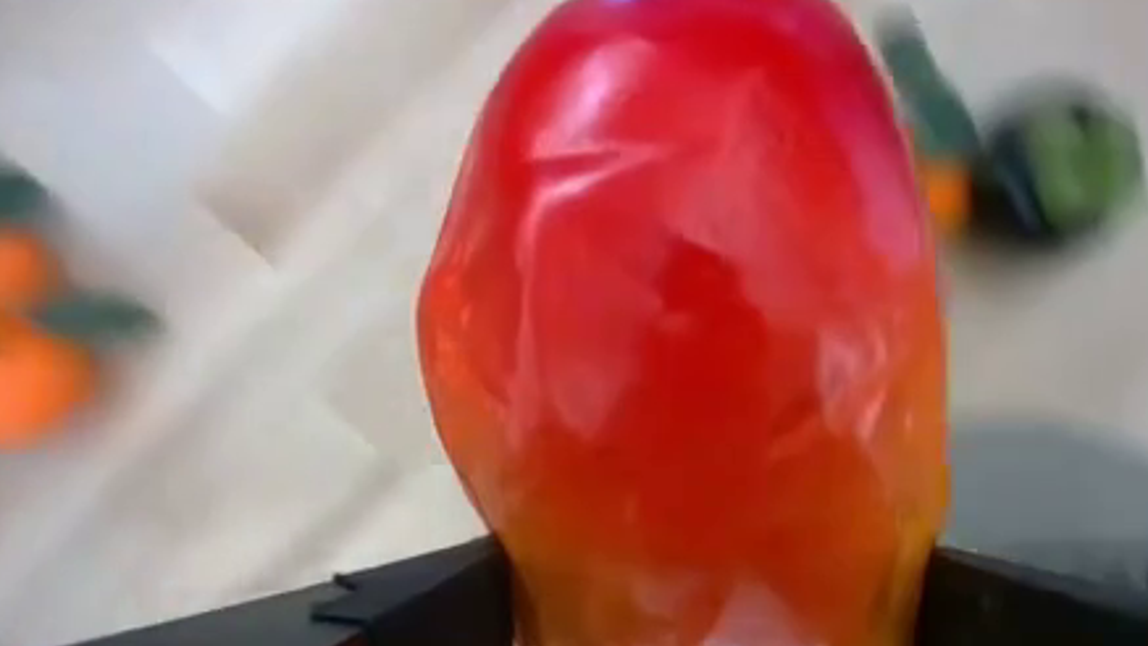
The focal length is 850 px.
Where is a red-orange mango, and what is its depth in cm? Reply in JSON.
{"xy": [692, 408], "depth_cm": 9.6}
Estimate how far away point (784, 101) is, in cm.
9.5
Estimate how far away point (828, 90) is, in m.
0.097
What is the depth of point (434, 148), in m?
0.327
